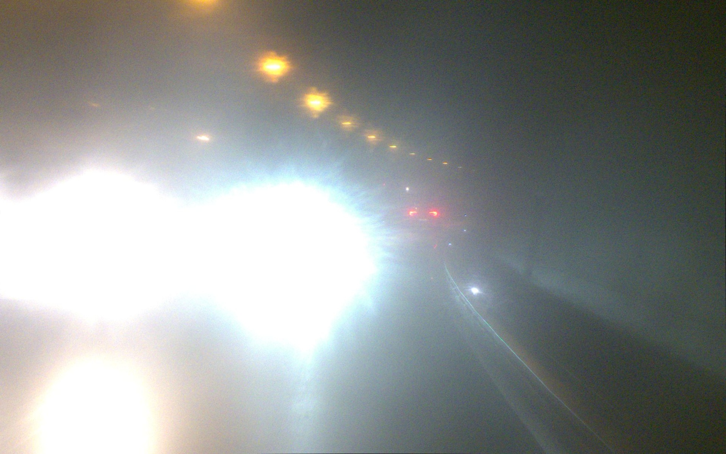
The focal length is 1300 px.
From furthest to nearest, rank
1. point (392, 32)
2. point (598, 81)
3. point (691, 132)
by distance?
point (392, 32), point (598, 81), point (691, 132)

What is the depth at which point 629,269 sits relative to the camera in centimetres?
1469

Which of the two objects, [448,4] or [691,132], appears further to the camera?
[448,4]

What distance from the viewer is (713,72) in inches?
442

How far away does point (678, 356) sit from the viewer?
11.4 m

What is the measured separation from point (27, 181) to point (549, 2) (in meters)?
7.79

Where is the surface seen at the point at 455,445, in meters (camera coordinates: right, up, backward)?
(0.63, -1.46, -8.53)

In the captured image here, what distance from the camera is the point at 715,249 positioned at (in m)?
11.0

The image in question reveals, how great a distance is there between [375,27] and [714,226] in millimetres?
15111

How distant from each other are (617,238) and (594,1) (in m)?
2.87

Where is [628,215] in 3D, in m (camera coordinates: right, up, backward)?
(3.12, 0.09, -15.09)

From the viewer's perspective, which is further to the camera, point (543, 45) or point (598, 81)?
point (543, 45)

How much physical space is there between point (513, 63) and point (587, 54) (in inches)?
341

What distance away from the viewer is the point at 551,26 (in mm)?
19552

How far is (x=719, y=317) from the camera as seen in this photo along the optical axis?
1045cm

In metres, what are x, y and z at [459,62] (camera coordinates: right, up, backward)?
(2.39, 3.84, -31.27)

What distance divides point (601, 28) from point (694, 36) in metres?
4.18

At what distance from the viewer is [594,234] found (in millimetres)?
17732

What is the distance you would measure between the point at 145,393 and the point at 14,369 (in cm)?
161

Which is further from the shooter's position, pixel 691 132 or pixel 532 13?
pixel 532 13

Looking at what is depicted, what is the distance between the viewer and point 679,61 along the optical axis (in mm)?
12415

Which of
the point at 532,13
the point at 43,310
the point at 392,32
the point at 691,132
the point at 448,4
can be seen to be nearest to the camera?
the point at 691,132

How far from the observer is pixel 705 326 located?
10.9m
